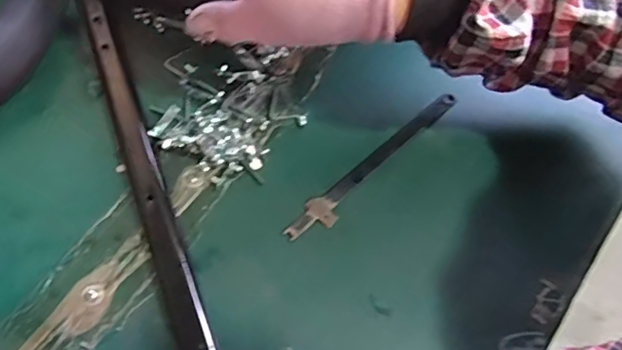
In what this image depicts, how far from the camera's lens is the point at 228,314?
1.216 feet

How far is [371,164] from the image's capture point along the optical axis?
427 mm

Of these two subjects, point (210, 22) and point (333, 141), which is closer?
point (210, 22)

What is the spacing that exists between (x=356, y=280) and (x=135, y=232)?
0.524ft

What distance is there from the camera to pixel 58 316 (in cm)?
36.2

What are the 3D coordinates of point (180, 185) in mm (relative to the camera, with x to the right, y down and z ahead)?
(-98, 8, 410)

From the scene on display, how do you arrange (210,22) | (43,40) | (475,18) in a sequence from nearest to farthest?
(475,18) < (210,22) < (43,40)

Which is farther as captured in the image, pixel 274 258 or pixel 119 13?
pixel 119 13

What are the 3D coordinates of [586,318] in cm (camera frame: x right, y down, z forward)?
(53.2, 28.1, 111.5)

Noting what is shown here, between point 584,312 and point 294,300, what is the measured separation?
3.073 feet

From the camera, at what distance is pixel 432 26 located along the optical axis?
1.123 feet

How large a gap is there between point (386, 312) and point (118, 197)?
0.686 feet

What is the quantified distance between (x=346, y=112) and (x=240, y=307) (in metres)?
0.176

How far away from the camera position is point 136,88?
1.444 ft

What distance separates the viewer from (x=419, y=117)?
444 millimetres

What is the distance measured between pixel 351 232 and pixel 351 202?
0.023 metres

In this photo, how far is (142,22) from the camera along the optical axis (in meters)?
0.472

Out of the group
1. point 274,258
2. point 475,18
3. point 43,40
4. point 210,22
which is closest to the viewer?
point 475,18

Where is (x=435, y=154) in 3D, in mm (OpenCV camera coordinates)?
(93, -16, 433)

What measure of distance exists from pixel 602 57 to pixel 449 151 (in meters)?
0.121

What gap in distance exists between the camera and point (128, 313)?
0.367 meters

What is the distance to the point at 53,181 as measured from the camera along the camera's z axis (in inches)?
16.05

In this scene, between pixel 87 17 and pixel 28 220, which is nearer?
pixel 28 220
